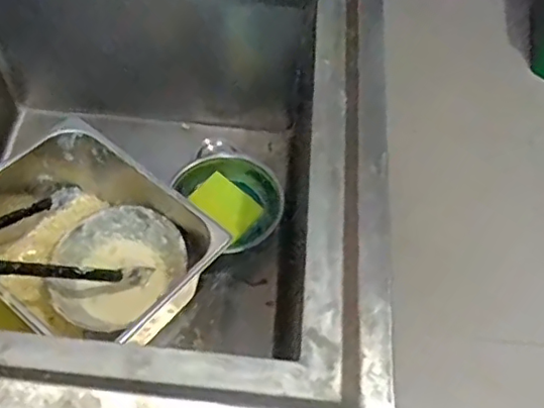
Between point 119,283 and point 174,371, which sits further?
point 119,283

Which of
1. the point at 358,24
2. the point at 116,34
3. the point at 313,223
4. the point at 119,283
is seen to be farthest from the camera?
the point at 116,34

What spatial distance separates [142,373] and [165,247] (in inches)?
15.15

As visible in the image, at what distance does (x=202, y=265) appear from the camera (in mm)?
849

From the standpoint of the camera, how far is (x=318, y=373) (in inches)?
22.45

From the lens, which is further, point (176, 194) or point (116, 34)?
point (116, 34)

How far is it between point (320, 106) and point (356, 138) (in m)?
0.098

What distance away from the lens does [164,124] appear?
1080 mm

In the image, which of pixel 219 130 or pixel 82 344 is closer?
pixel 82 344

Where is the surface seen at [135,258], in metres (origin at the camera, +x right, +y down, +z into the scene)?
(-0.209, 0.083, 0.929)

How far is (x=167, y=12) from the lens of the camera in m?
0.953

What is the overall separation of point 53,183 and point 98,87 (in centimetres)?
20.7

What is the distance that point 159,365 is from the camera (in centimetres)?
56.2

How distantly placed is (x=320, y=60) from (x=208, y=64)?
29.6 cm

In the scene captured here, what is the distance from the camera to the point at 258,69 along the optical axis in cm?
102.2

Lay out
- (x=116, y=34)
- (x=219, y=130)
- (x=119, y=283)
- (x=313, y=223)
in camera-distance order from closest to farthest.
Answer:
1. (x=313, y=223)
2. (x=119, y=283)
3. (x=116, y=34)
4. (x=219, y=130)

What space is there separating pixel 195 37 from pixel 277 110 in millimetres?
190

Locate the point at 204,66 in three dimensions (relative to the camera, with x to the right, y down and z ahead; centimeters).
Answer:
(-11.5, -23.3, 103.2)

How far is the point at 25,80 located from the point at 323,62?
0.539m

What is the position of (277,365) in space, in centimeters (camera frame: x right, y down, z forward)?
(0.4, 15.1, 57.5)

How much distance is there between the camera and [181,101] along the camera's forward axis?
42.69 inches

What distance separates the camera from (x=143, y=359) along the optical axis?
56.7 cm

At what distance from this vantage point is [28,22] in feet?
3.086
